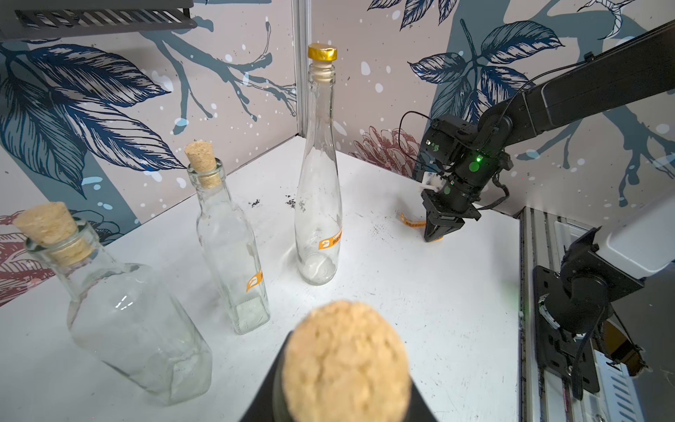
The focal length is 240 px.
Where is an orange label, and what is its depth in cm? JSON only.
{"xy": [329, 242], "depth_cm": 35.6}
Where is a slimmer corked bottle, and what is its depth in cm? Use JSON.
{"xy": [223, 227], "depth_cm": 24.1}
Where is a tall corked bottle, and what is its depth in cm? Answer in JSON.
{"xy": [130, 323], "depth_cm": 18.8}
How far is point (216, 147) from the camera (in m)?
0.632
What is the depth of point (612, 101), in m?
0.251
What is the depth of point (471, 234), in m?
0.544
